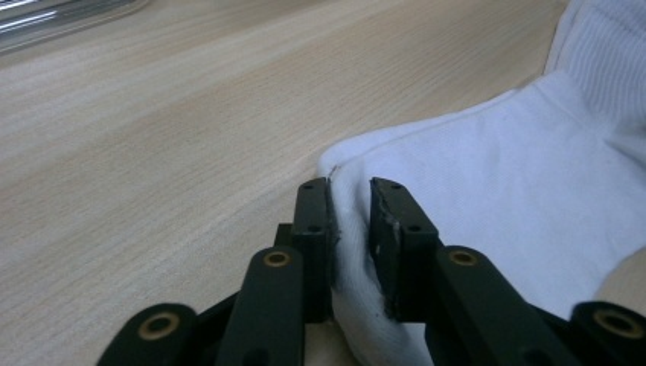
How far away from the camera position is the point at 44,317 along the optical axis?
3.13 inches

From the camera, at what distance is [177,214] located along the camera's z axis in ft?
0.324

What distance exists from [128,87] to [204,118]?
28mm

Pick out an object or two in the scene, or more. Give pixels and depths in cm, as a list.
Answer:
- sock (520, 174): 12.6 cm

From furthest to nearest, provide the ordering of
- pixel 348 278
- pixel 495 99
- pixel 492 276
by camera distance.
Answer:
pixel 495 99 > pixel 348 278 > pixel 492 276

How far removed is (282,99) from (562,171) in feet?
0.387

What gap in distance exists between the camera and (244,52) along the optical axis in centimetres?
13.5

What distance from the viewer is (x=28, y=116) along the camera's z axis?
0.332 feet

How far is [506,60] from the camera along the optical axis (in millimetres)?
178

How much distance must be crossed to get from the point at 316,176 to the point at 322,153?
0.036 ft

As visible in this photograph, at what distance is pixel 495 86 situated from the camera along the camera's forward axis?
16.5 cm

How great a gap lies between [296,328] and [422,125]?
11.1 cm

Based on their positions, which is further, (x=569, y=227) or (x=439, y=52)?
(x=439, y=52)

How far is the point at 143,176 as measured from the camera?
4.00 inches

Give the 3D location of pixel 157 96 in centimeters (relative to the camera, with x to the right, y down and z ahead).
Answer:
(-5.8, -3.0, 11.6)

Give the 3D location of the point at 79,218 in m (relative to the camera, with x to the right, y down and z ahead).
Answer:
(-0.068, 0.010, 0.092)

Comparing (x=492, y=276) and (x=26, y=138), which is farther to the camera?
(x=26, y=138)

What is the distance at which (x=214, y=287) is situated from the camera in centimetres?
9.2
